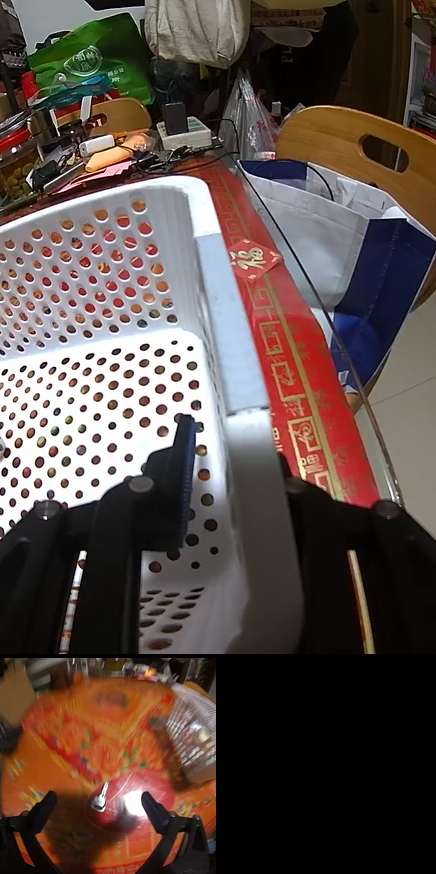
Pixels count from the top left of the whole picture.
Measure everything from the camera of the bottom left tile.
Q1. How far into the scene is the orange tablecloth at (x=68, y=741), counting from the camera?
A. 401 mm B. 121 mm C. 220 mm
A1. C

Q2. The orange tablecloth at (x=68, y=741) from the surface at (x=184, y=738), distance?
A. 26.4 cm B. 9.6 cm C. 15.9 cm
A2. A

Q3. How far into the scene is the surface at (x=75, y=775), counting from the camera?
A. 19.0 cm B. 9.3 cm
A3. A

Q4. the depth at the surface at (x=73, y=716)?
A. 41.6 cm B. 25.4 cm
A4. B

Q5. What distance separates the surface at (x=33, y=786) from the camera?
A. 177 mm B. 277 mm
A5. A

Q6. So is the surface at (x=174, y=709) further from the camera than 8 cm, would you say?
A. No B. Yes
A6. B

